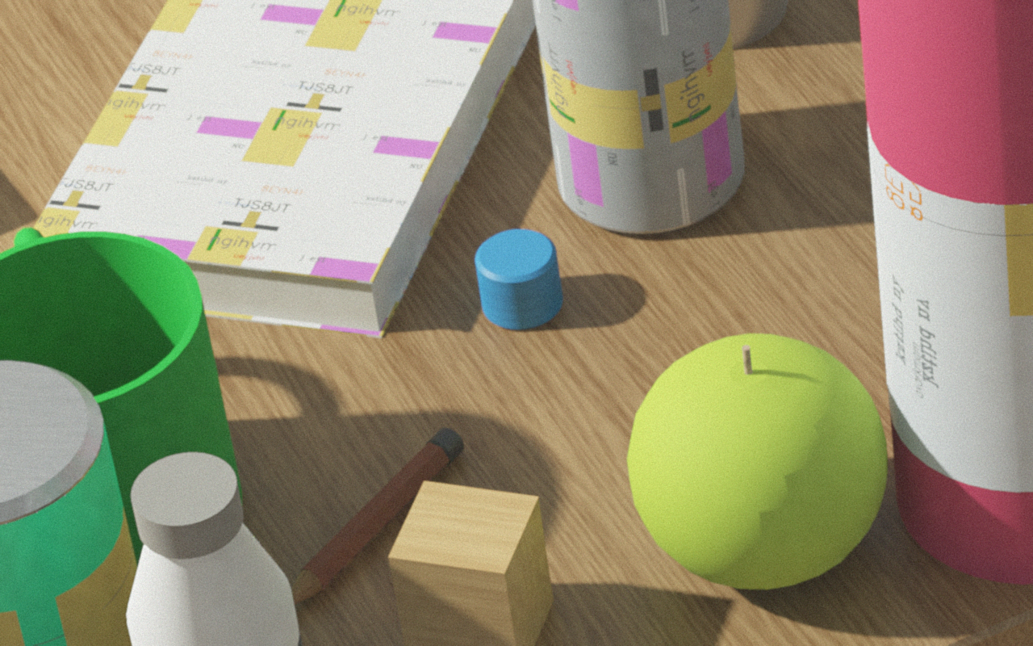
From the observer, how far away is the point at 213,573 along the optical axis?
4.152 ft

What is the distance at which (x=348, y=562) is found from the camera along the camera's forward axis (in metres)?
1.447

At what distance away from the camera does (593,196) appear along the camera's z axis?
1554 mm

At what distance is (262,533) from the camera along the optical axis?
4.820ft

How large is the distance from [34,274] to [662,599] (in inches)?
9.14

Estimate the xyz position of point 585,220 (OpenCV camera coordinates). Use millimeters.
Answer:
(24, -36, 1566)

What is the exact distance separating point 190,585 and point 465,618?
0.151 metres

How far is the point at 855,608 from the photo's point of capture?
1412mm

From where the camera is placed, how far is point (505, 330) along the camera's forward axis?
5.027 ft

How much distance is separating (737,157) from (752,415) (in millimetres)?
204

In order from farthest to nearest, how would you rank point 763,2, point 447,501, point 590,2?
1. point 763,2
2. point 590,2
3. point 447,501

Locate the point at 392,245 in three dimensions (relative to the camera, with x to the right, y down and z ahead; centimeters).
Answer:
(-4.3, -2.6, 154.1)

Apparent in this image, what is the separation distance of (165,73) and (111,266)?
17.2 cm

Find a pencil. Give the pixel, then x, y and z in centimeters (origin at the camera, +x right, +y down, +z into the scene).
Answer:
(377, 513), at (-4.5, 6.2, 145.6)

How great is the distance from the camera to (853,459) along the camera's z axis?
1.384 metres

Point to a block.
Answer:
[471, 568]

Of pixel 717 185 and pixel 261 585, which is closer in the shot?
pixel 261 585

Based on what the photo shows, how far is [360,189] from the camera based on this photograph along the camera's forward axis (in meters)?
1.559

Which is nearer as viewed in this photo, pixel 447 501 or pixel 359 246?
pixel 447 501
